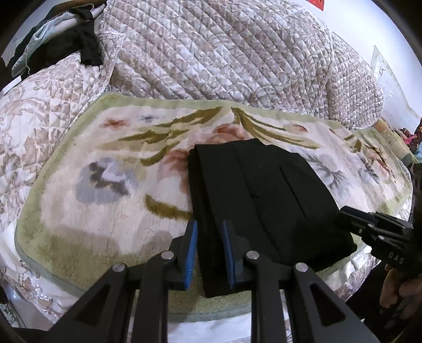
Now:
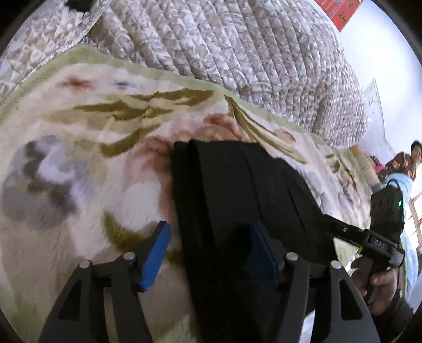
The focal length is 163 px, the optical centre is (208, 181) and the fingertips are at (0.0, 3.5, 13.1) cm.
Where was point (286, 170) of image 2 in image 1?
[279, 154]
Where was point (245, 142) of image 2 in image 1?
[244, 140]
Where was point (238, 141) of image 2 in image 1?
[239, 140]
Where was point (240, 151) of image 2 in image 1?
[232, 146]
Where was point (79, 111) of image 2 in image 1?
[122, 141]
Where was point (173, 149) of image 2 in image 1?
[189, 155]
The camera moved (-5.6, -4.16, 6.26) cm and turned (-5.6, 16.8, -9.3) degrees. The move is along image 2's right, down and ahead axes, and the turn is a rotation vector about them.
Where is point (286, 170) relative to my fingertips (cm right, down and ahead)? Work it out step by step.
In image 1: (279, 154)
Lens distortion: small
With the camera's turn undone = (279, 154) rotated by (5.6, -16.8, 9.3) degrees = (232, 148)
Parallax in x = 232 − 286 = -54 px
Pixels from centre = 232 − 208 = 24 px
Depth = (focal length × move right − pixels from centre × move ahead) ÷ parallax = (163 × (-5.6) − 24 × 6.26) ÷ (-54) = (-912.8 − 150.24) ÷ (-54) = -1063.04 ÷ (-54) = 19.7 cm
Right of the camera ≈ 10.4 cm
Down from the camera ≈ -1.5 cm
Offset = (right, down, depth) − fingertips = (10.4, -1.5, 19.7) − (0.0, 3.5, 13.1) = (10.4, -5.0, 6.6) cm
Between the fingers? no
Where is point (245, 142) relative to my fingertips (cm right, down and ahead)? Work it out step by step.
In image 1: (244, 140)
Lens distortion: small
With the camera's turn undone = (244, 140) rotated by (5.6, -16.8, 9.3) degrees = (204, 126)
Parallax in x = 204 − 245 = -41 px
Pixels from centre = 204 − 208 = -4 px
Depth = (focal length × move right − pixels from centre × move ahead) ÷ parallax = (163 × (-5.6) − (-4) × 6.26) ÷ (-41) = (-912.8 − (-25.04)) ÷ (-41) = -887.76 ÷ (-41) = 21.7 cm
Right of the camera ≈ 5.1 cm
Down from the camera ≈ -5.4 cm
Offset = (right, down, depth) − fingertips = (5.1, -5.4, 21.7) − (0.0, 3.5, 13.1) = (5.1, -8.9, 8.6) cm
Between the fingers? no
